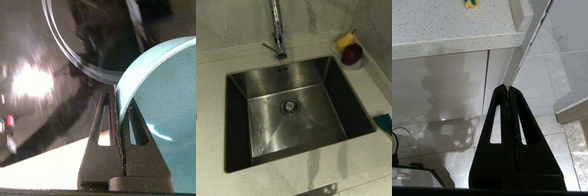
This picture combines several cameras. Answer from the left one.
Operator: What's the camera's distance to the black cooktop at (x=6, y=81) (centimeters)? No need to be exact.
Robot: 22
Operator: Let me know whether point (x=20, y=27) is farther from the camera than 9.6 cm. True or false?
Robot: true
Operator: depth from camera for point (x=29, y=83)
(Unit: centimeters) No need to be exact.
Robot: 22
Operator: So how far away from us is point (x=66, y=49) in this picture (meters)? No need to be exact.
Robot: 0.21
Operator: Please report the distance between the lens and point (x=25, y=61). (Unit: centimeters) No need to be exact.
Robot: 21
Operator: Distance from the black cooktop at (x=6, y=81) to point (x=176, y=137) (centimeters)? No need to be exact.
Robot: 21
